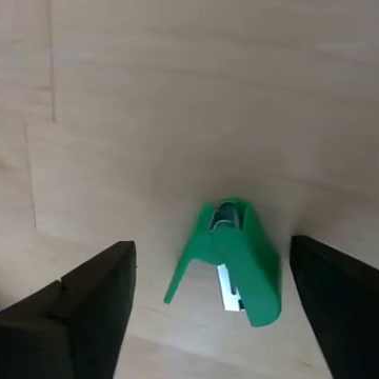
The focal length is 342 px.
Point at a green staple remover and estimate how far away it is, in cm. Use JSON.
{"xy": [232, 261], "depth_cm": 9.6}
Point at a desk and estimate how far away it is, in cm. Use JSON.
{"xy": [265, 95], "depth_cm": 8.8}
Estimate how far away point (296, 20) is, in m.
0.080
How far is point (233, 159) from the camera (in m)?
0.098
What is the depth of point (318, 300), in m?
0.089
